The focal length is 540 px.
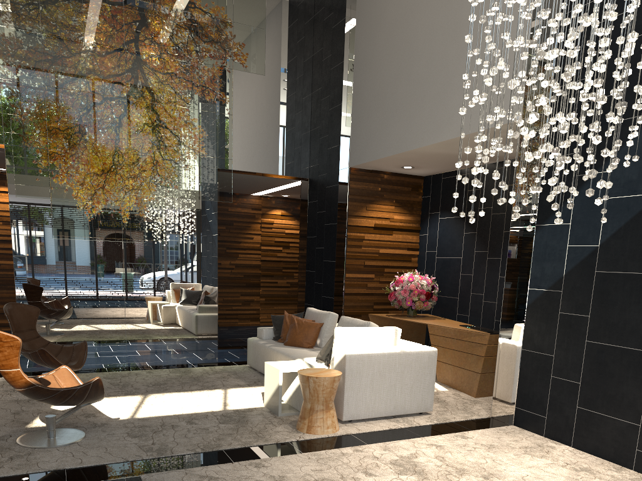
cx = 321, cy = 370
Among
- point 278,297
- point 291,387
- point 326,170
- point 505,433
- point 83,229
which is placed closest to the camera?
point 505,433

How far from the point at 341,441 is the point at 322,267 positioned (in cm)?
467

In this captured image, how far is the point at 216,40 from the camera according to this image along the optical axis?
7006mm

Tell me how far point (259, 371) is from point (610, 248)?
4.24m

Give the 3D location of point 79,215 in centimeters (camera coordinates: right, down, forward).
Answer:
(-300, -193, 671)

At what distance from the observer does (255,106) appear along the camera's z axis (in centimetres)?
829

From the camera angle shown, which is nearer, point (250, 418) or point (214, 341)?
point (250, 418)

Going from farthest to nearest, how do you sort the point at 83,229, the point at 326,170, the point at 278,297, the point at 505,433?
1. the point at 278,297
2. the point at 326,170
3. the point at 83,229
4. the point at 505,433

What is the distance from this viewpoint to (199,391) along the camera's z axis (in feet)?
19.6

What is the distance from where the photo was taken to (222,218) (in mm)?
11286

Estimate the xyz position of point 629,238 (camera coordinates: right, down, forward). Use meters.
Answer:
(2.30, -0.98, 4.04)

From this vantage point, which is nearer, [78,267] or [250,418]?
[250,418]

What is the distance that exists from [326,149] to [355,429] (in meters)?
5.21

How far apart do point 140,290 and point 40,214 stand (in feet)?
5.32

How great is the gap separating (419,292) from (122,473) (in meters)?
4.91

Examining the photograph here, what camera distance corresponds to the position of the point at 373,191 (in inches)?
312

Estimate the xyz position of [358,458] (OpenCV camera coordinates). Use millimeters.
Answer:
(291, 674, 4142)

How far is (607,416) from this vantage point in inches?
168

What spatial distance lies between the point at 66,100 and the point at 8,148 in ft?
2.92

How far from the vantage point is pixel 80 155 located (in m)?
6.58

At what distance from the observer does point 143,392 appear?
19.2 feet

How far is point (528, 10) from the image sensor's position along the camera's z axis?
315 centimetres

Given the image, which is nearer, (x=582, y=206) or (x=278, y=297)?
(x=582, y=206)
